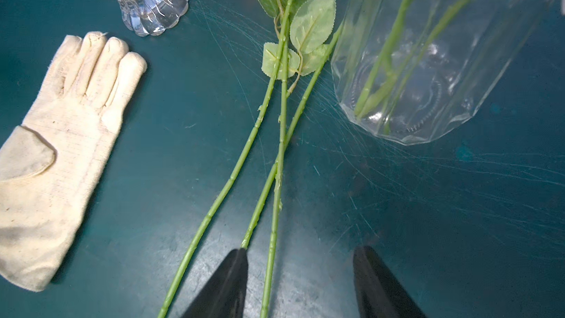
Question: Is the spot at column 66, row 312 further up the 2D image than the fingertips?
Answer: Nope

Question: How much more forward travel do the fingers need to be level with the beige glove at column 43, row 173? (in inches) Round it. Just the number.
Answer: 6

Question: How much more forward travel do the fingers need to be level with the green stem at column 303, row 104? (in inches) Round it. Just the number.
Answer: 6

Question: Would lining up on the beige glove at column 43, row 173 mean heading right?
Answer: Nope

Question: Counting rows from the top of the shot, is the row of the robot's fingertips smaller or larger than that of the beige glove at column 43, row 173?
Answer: Larger

